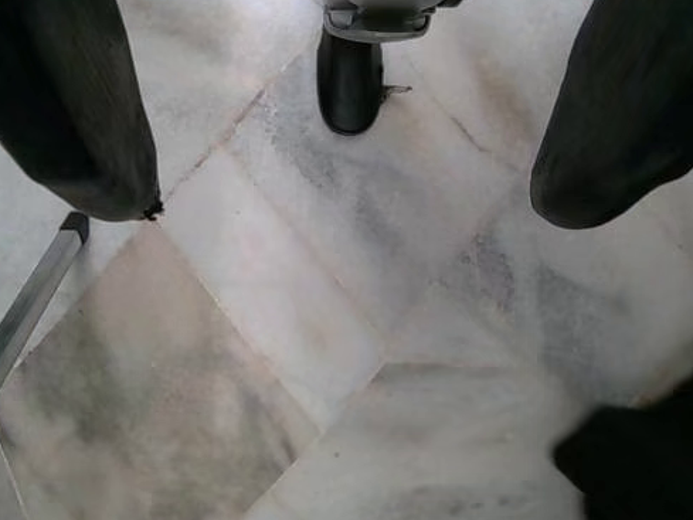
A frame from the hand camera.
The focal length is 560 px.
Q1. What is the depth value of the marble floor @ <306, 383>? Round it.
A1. 62 centimetres

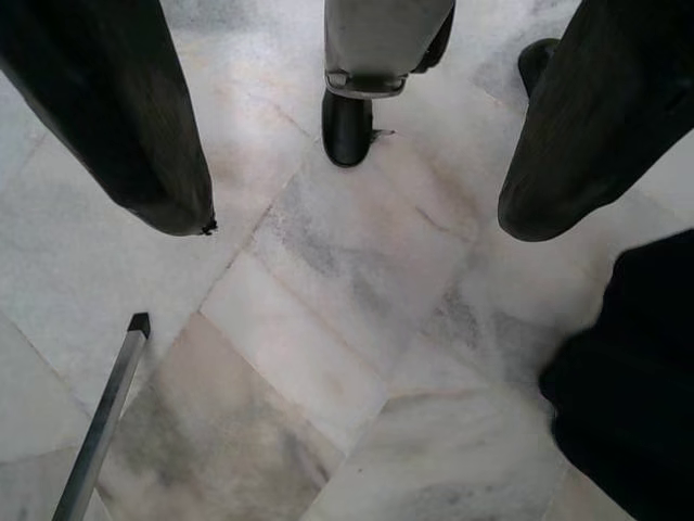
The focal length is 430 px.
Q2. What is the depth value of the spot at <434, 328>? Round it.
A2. 62 centimetres

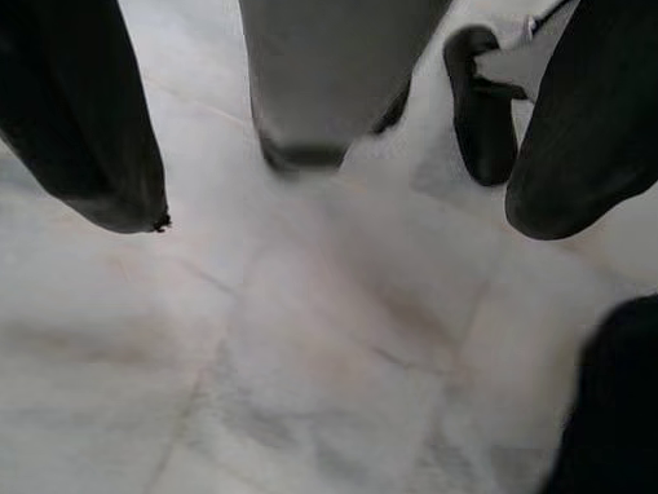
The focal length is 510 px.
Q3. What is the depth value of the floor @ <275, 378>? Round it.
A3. 57 centimetres

